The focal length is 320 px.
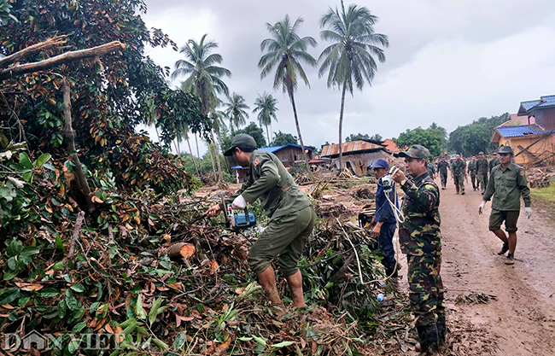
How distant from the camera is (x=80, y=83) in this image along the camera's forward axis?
192 inches

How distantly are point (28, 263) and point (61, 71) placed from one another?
3609 millimetres

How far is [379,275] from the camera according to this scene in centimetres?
408

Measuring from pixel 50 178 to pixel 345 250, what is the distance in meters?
3.26

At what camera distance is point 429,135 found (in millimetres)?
39250

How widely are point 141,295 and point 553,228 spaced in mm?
8327

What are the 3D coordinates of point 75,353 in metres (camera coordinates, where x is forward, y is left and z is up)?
(1.93, 1.21, -1.05)

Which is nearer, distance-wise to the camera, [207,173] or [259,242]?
[259,242]

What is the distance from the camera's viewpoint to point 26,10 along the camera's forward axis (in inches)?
187

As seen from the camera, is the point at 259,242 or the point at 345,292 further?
the point at 345,292

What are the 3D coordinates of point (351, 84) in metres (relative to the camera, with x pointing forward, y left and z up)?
(25.17, -5.78, 7.28)

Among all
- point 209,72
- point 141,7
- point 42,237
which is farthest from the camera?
point 209,72

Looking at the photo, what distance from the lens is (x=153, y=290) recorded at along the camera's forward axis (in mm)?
2350

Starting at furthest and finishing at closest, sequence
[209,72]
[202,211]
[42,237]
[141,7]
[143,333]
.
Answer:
[209,72]
[141,7]
[202,211]
[42,237]
[143,333]

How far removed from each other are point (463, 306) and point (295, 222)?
8.33 ft

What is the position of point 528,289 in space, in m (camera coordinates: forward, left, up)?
(4.12, -3.22, -1.43)

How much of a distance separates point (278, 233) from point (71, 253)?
165 cm

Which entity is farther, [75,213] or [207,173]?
[207,173]

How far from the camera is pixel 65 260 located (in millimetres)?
2328

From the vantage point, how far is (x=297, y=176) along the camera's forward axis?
23.7 m

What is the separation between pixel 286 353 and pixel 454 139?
77.9m

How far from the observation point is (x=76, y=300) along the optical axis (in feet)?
6.96

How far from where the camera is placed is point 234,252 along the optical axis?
3.49 m
